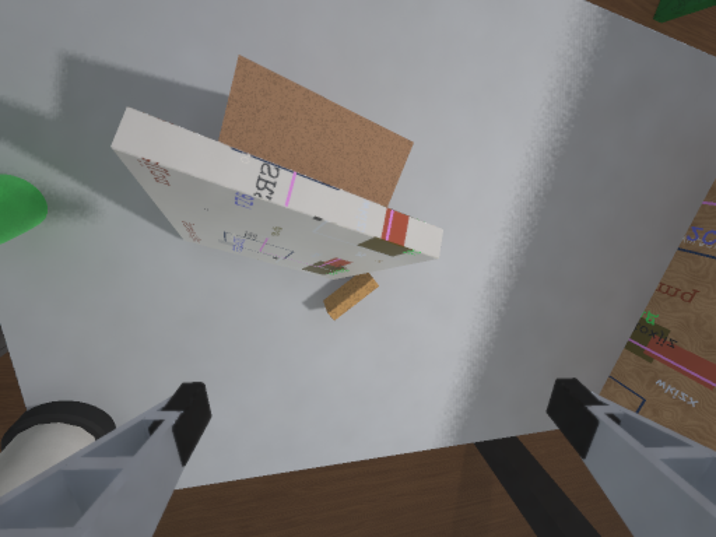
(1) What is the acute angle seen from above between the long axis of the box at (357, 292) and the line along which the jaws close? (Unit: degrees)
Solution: 36 degrees
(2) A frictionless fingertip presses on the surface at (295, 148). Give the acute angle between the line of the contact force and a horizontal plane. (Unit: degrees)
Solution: 90 degrees
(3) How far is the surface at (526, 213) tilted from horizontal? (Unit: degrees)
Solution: 0 degrees
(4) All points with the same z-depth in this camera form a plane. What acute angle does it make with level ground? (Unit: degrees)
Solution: 26 degrees
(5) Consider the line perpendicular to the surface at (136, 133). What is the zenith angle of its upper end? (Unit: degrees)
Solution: 28 degrees
